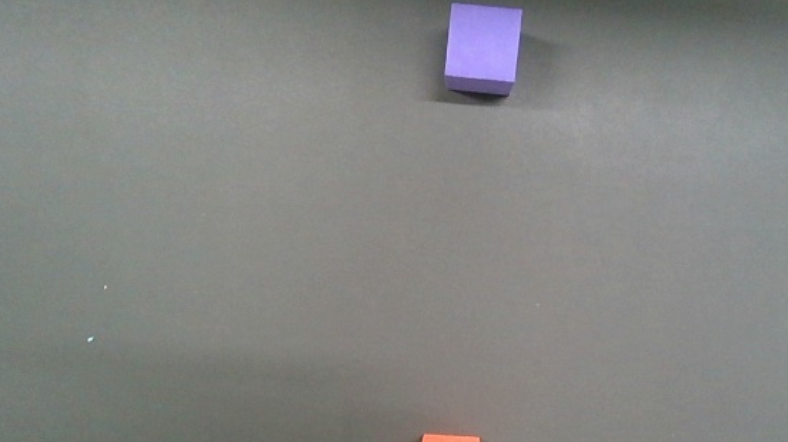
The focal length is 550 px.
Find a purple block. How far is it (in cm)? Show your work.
Pixel: (483, 37)
Opposite edges: (447, 45), (516, 52)
Apparent span = √((516 - 447)² + (52 - 45)²) = 69 px
Real span ≈ 6.0 cm
Depth = focal length × real span / apparent span = 550 × 6.0 / 69 = 47.8 cm
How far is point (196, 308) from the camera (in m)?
0.579
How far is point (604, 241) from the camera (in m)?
0.551
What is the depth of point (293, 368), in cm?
58.6
